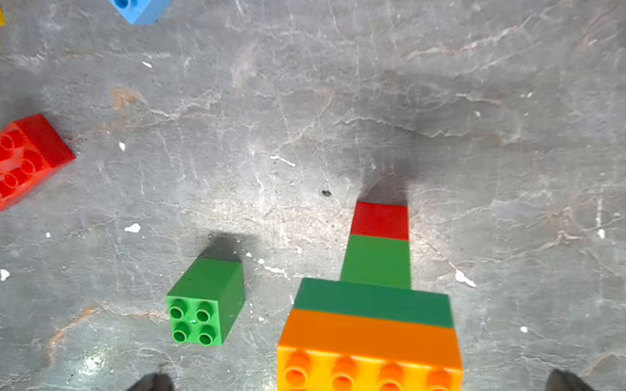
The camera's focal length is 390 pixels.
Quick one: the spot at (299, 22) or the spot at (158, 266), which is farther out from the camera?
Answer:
spot at (158, 266)
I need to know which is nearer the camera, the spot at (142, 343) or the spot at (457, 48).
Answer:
spot at (457, 48)
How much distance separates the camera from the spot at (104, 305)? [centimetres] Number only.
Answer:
31.1
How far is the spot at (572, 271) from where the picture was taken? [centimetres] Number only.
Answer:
22.5
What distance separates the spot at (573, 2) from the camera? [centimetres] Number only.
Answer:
17.2
